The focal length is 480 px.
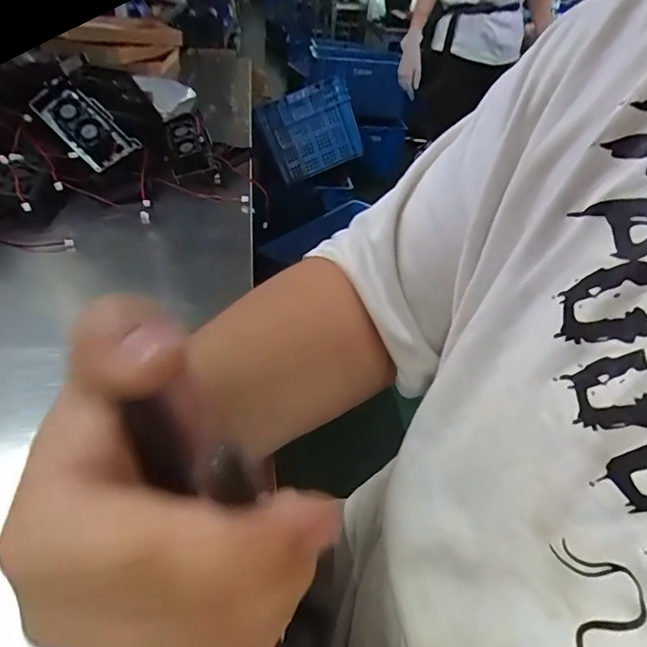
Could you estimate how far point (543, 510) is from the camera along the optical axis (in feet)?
0.685

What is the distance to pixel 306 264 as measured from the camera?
0.343 meters

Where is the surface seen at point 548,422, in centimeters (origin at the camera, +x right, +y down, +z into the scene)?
(9.6, 4.2, 20.5)

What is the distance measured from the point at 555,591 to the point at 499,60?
6.106 ft

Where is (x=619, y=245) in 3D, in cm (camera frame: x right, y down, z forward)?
(11.6, -3.0, 18.7)

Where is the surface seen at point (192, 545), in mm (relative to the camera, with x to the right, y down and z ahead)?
(-28, 47, 102)

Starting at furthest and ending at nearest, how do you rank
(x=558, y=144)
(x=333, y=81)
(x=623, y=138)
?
1. (x=333, y=81)
2. (x=558, y=144)
3. (x=623, y=138)

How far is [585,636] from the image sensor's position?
0.631 ft

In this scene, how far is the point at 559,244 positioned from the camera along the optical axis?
0.685 ft

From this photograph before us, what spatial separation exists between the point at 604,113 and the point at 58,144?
0.673 metres

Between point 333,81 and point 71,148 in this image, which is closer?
point 71,148

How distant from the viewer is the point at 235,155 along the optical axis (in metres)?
0.750

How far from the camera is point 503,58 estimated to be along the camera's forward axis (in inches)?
65.51

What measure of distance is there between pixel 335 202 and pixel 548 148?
1.780 m

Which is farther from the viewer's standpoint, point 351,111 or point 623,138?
point 351,111

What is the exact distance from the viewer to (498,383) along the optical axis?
0.761 ft

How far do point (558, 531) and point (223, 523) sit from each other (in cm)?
16.2

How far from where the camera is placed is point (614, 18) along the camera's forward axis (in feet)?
0.656

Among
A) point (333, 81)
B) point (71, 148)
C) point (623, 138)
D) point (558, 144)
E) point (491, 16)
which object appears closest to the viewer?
point (623, 138)

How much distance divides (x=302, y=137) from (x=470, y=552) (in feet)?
5.936

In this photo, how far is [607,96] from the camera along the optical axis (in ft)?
0.645

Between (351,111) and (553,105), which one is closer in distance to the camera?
(553,105)

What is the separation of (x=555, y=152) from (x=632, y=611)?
0.186m
